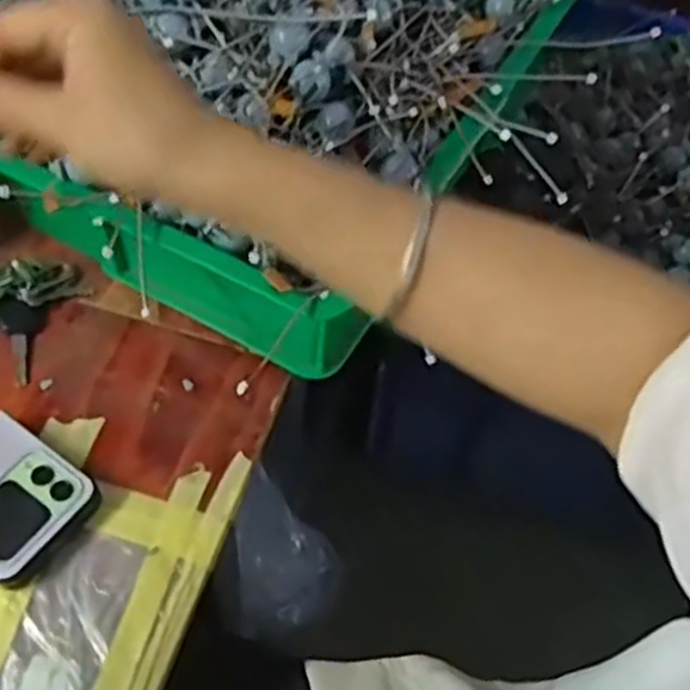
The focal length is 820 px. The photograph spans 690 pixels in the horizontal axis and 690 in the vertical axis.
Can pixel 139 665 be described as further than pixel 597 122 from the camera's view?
No

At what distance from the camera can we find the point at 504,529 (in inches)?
30.89

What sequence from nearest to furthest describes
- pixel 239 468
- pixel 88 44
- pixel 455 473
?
pixel 88 44, pixel 239 468, pixel 455 473

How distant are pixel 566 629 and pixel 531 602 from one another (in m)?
0.04

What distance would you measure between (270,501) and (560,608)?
1.004ft

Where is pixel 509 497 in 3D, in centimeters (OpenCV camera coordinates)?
(15.3, 14.4, 78.3)

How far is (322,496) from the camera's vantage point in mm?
854

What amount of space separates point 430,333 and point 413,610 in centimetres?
51.4

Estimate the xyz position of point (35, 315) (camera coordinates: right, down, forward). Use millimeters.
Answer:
(-212, -20, 552)

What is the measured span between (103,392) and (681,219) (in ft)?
1.83

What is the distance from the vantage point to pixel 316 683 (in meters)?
0.50

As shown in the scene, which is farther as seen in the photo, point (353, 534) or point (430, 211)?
point (353, 534)

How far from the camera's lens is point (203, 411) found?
52.3 cm

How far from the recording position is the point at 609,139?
0.82m

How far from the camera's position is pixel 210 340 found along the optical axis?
555 millimetres

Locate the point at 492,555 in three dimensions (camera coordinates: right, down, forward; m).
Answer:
(0.141, 0.203, 0.791)

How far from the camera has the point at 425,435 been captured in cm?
81.0

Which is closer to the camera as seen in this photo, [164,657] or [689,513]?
[689,513]

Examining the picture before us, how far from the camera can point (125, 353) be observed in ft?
1.79

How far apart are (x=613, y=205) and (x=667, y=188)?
5.7 centimetres

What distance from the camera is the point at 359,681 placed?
516 millimetres

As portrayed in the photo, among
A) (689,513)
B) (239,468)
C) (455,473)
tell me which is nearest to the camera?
(689,513)

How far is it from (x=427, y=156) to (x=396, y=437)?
339mm
